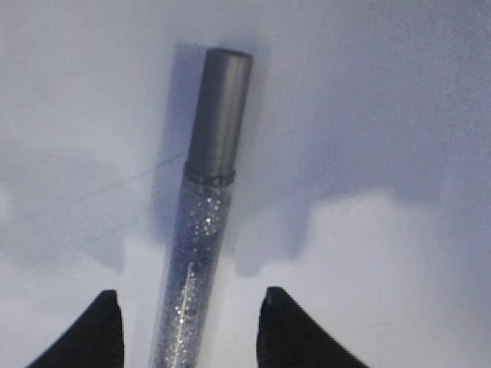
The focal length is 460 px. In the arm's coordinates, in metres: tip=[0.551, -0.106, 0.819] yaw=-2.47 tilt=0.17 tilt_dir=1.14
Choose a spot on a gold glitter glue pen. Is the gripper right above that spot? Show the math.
Gold glitter glue pen: at (206, 190)
Spot straight below the gripper: (195, 267)
Offset right in the image ≈ 0.004 m
Offset up in the image ≈ 0.025 m
Image right, in the arm's axes = (cos(yaw), sin(yaw)) = (cos(-2.47), sin(-2.47)) = (-0.783, -0.622)
Image up, in the arm's axes = (-sin(yaw), cos(yaw)) = (0.622, -0.783)
Move = offset right × image right + offset up × image up = 0.004 × (-0.783, -0.622) + 0.025 × (0.622, -0.783) = (0.012, -0.022) m
Goal = tip + move = (0.551, -0.106) + (0.012, -0.022) = (0.563, -0.128) m
Distance to move = √(0.012² + (-0.022)²) = 0.025 m
Lined up (within 0.02 m)? 0.025 ≥ 0.02, so no
